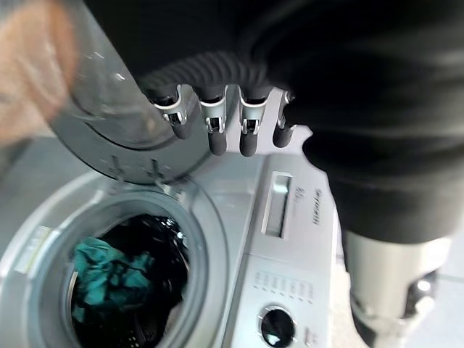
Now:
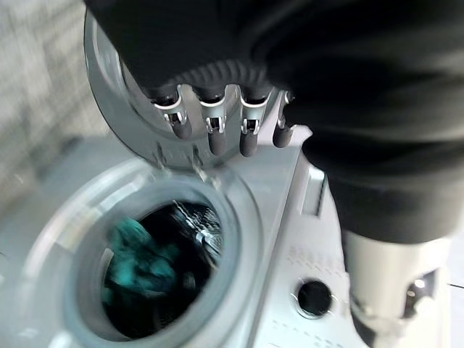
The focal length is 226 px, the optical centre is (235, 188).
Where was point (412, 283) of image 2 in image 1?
on the gripper
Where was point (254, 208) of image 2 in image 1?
[220, 227]
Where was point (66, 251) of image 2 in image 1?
[24, 276]
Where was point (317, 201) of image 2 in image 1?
[281, 218]
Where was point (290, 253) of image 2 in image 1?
[255, 278]
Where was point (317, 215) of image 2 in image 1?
[280, 235]
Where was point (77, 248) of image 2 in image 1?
[36, 273]
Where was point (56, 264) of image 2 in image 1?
[15, 292]
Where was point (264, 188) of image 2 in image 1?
[230, 205]
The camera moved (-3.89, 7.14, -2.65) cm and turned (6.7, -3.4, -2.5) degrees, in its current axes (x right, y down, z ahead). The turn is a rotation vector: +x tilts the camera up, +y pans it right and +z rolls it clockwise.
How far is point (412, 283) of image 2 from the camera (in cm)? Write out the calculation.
In image 1: it moves with the camera, so can't triangulate
Estimated depth ≈ 6.6 cm
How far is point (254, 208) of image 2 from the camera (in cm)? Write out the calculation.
In image 1: (220, 227)
Lens distortion: small
Without the rotation = (220, 227) rotated by (-6.7, 3.4, 2.5) degrees = (231, 254)
Disparity in y = 254 − 208 = 46 px
Pixels from centre = 254 − 188 = 66 px
Depth = (focal length × move down − pixels from centre × move ahead) ÷ disparity = (226 × 7.14 − 66 × (-2.65)) ÷ 46 = (1613.64 − (-174.9)) ÷ 46 = 1788.54 ÷ 46 = 38.9 cm
